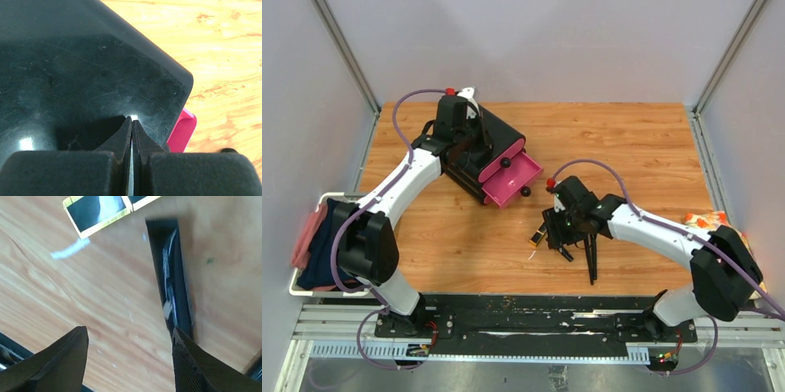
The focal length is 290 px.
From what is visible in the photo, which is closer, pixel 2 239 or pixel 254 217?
pixel 254 217

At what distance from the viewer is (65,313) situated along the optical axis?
9.06 inches

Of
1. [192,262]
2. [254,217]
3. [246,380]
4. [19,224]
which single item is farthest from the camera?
[19,224]

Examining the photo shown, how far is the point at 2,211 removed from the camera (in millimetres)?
209

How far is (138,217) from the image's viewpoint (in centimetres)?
18.2

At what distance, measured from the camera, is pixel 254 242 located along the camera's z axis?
0.548 ft

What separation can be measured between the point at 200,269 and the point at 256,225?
0.137ft

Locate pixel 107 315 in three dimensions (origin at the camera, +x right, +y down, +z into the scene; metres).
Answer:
(-0.018, 0.017, 0.219)

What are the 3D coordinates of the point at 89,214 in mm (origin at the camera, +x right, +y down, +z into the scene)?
(-24, -46, 166)

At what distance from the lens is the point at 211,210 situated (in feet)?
0.55

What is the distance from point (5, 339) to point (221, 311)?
195 mm

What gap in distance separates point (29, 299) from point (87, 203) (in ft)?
0.35

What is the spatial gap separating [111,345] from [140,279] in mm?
64

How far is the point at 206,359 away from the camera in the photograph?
0.10m

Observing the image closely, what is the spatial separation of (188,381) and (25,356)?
21.4 cm

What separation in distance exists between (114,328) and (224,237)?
10.5 centimetres

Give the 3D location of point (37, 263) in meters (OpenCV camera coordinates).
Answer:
(-0.070, -0.023, 0.218)

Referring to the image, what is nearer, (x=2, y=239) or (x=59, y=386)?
(x=59, y=386)

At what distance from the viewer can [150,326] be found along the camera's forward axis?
0.21 m

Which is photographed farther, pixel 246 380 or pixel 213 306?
pixel 213 306

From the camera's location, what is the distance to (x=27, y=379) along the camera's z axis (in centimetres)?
8.0

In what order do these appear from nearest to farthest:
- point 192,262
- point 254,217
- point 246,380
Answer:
point 246,380 → point 254,217 → point 192,262

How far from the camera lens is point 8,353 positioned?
0.896 ft
